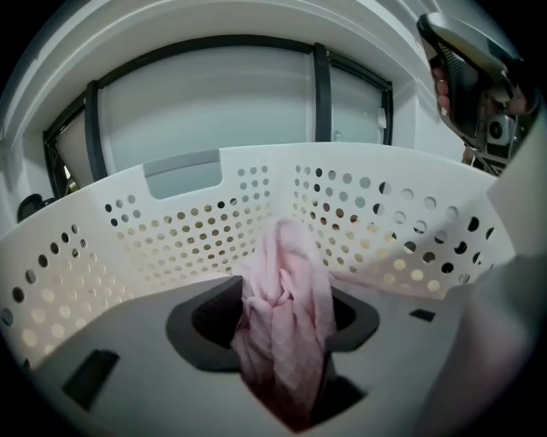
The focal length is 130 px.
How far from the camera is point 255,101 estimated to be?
674 mm

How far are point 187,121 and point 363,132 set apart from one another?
4.700 ft

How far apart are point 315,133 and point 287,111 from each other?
10.14 inches

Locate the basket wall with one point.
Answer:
(171, 230)

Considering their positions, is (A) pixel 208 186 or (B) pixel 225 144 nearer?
(B) pixel 225 144

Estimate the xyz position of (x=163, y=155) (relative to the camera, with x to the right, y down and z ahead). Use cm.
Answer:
(-73.2, -40.6, 66.6)

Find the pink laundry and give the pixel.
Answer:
(286,341)

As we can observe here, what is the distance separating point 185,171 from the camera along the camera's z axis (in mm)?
762

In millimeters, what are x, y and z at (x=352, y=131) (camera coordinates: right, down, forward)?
(697, -737, 903)

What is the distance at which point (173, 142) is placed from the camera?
0.654m

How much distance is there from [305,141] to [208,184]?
0.778m

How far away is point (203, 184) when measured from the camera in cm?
83.5

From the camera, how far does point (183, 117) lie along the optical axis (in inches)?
23.66

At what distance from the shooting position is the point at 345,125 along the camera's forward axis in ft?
2.837

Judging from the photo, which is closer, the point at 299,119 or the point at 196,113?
the point at 196,113

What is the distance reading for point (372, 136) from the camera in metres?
0.966

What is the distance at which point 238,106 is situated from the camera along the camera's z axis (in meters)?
0.666

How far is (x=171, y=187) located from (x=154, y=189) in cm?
14.6
